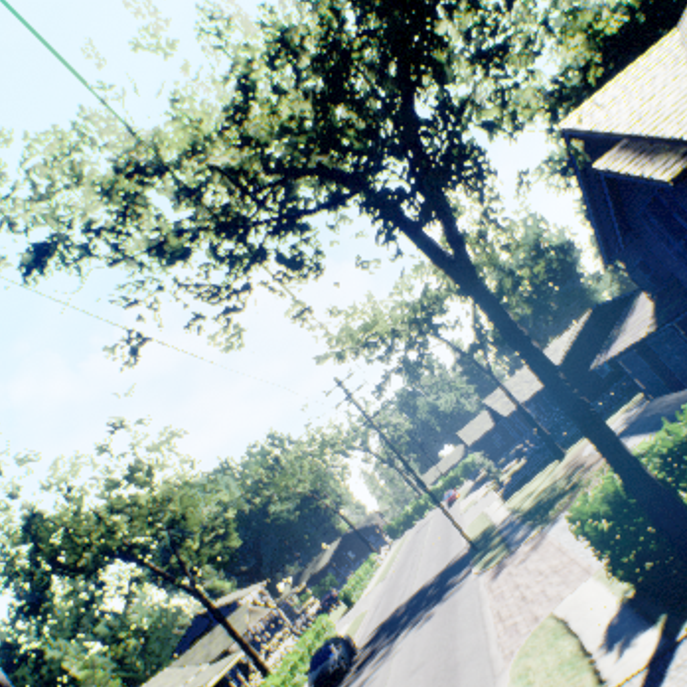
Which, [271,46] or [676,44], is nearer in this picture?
[271,46]

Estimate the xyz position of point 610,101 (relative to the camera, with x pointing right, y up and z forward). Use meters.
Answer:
(9.28, 8.18, 21.64)

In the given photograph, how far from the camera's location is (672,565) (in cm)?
1207

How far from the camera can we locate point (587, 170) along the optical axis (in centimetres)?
2390

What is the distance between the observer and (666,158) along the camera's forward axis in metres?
17.5

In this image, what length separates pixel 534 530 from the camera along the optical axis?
1008 inches

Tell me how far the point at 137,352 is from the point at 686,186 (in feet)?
49.5

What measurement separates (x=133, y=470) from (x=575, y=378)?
104 feet

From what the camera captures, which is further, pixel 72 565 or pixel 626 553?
pixel 72 565

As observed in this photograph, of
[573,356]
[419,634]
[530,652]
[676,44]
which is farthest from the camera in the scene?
[573,356]

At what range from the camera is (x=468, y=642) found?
1823cm

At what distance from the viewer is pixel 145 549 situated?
40900 millimetres

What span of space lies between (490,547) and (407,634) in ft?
20.1

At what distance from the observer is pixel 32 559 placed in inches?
1571

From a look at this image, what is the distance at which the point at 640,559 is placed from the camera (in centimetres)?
1211

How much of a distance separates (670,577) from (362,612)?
37415 millimetres

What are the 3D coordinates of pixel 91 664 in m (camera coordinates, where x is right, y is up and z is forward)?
(-29.33, -38.33, 75.29)

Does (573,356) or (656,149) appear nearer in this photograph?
(656,149)

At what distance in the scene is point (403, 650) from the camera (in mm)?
24083

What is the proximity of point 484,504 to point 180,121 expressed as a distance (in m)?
42.7

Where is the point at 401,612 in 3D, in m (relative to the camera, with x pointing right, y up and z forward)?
(3.26, -14.68, 32.72)

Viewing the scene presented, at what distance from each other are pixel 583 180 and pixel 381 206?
14712 mm

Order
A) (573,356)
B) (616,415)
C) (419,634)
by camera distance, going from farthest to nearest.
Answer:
(573,356)
(616,415)
(419,634)
